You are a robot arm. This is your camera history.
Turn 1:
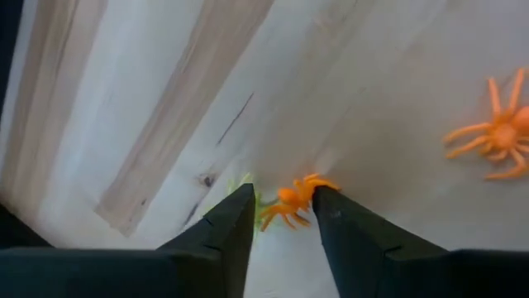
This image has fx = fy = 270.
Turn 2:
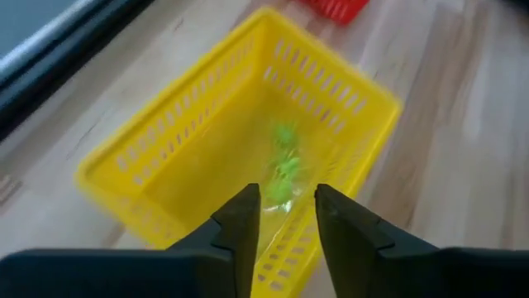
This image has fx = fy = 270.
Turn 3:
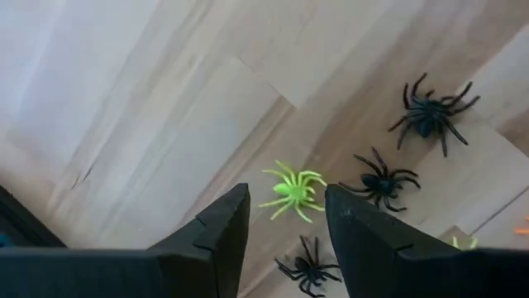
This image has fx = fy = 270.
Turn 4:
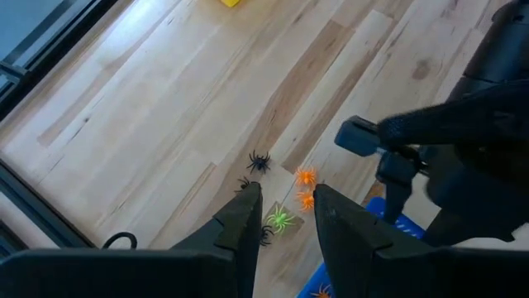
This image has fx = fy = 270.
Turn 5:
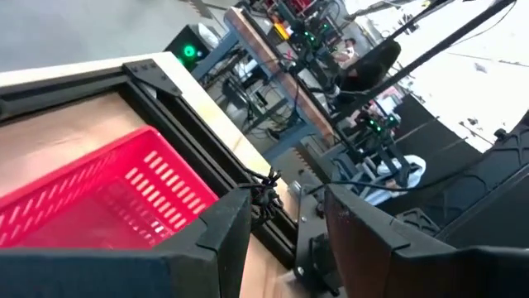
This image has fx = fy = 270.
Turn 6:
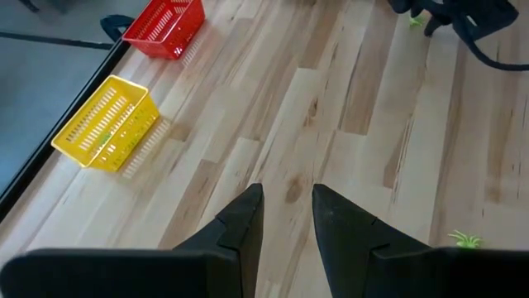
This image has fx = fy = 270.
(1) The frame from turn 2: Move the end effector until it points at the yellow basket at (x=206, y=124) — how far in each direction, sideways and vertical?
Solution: Left: 0.053 metres; up: 0.008 metres
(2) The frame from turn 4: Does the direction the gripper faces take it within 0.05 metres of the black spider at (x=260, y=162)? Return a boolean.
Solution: False
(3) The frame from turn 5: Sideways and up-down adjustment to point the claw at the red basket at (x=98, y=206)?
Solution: Left: 0.144 metres; down: 0.059 metres
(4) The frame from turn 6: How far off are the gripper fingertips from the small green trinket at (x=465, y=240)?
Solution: 0.260 metres
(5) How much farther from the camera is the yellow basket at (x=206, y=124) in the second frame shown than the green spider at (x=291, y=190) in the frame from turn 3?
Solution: 0.056 metres
